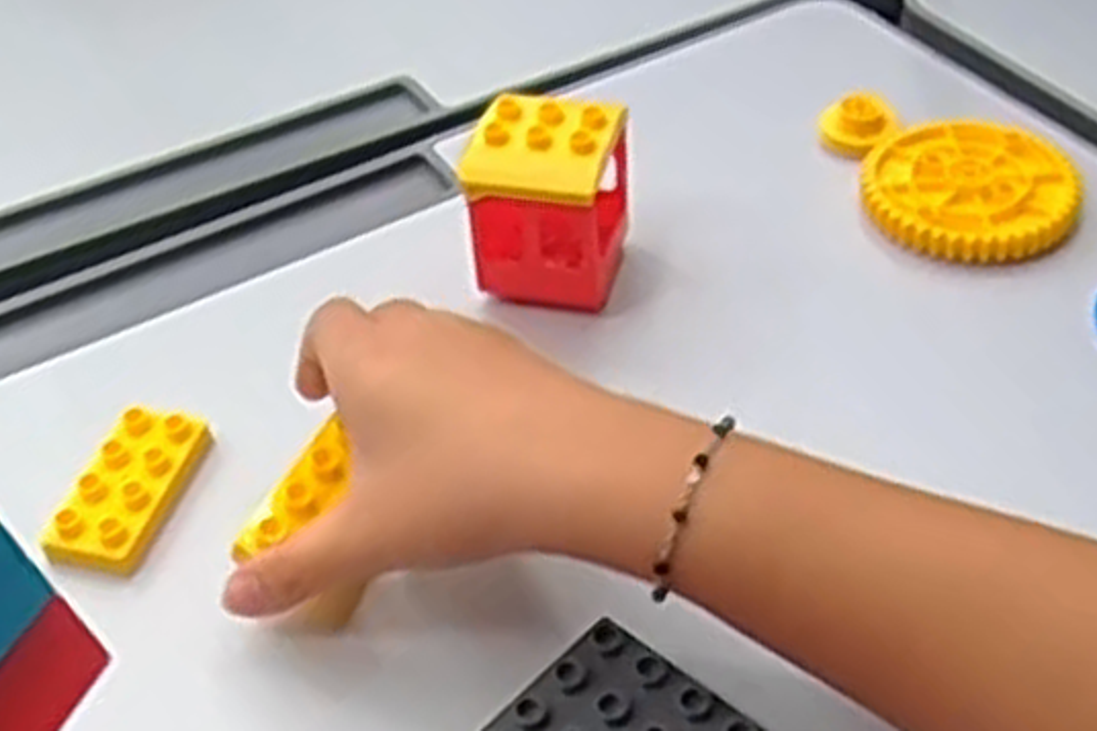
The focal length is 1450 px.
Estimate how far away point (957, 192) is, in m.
0.574
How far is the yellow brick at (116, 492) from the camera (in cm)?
49.0
